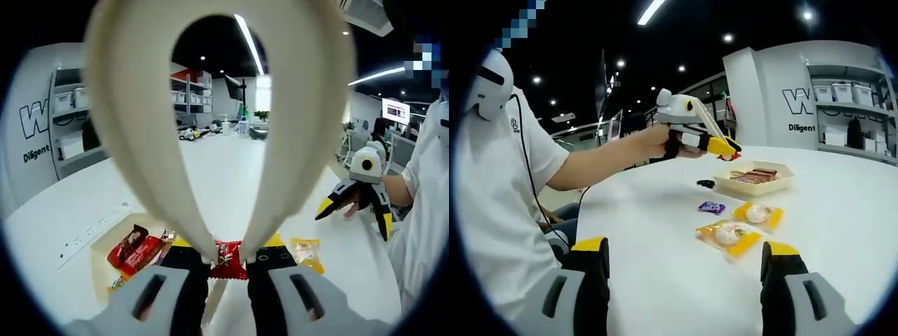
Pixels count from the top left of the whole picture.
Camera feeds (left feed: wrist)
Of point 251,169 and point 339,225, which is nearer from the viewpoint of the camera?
point 339,225

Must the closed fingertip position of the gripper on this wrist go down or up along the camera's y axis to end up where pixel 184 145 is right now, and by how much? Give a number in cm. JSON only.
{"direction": "up", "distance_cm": 18.6}

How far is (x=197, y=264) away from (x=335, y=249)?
0.810ft

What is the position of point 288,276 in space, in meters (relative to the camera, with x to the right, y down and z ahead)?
(0.027, 0.049, 0.049)

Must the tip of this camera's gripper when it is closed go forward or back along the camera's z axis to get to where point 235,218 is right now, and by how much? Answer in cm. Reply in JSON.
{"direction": "forward", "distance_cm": 16.0}

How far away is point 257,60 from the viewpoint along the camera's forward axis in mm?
3331

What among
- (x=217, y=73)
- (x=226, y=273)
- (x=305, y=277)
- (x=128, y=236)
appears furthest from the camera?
(x=217, y=73)

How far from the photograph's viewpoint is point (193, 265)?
0.07 metres

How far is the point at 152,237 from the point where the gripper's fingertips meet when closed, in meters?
0.15

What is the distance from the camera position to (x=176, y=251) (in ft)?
0.25

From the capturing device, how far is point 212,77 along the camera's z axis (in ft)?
14.15

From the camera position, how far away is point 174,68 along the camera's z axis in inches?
118.88

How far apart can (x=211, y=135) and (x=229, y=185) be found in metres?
0.96

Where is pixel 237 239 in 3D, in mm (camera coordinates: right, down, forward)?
(18, 122, 231)

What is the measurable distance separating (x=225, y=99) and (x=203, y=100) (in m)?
0.72

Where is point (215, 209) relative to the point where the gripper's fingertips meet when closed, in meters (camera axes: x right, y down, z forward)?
(-0.025, 0.039, 0.188)

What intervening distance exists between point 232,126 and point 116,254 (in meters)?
1.46

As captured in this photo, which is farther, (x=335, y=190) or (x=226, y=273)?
(x=335, y=190)

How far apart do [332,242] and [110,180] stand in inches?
26.12

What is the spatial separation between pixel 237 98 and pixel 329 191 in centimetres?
185.9

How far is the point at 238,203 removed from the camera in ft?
1.10

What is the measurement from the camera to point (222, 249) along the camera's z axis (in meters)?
0.10

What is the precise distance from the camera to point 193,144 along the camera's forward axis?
93.1cm

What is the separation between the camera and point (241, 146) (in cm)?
87.2

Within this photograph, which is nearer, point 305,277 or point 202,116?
point 305,277

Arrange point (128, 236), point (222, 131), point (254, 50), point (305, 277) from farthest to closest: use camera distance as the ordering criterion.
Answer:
point (254, 50), point (222, 131), point (128, 236), point (305, 277)

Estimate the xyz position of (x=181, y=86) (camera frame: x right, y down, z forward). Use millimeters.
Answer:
(-1100, -1941, 3003)
